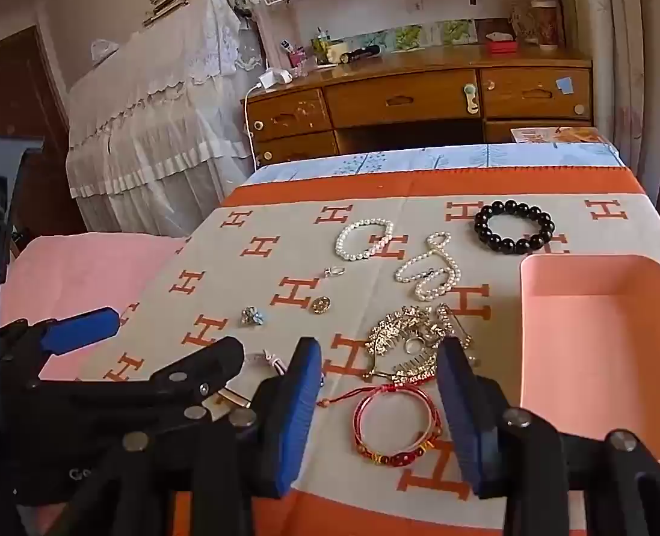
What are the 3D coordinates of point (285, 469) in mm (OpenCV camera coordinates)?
(-11, 44, 72)

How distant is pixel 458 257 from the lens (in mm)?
354

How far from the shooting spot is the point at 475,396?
0.278ft

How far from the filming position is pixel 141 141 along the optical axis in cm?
145.6

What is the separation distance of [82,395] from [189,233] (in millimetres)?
1708

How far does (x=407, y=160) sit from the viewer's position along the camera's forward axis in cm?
57.5

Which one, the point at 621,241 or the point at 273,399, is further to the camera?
the point at 621,241

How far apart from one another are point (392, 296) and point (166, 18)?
171.1cm

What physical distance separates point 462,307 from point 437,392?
0.09 m

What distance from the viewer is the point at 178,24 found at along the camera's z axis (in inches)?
49.22

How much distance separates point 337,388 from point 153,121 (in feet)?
5.04

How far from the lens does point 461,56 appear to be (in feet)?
3.17

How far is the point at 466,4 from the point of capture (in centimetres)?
112.7

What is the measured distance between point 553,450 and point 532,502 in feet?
0.05

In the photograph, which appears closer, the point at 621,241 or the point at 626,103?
the point at 621,241

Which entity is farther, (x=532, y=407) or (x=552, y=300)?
(x=552, y=300)

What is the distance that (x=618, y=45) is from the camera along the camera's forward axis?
1.983 ft

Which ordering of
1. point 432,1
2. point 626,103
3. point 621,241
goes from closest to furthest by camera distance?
point 621,241 → point 626,103 → point 432,1

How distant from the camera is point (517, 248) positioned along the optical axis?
32.8 centimetres

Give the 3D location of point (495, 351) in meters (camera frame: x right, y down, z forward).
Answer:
(0.125, 0.065, 0.258)

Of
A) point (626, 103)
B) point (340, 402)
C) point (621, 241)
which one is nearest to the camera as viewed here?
point (340, 402)

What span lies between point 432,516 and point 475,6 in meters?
1.60

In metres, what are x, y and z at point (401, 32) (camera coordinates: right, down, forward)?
(0.278, -1.005, 1.320)
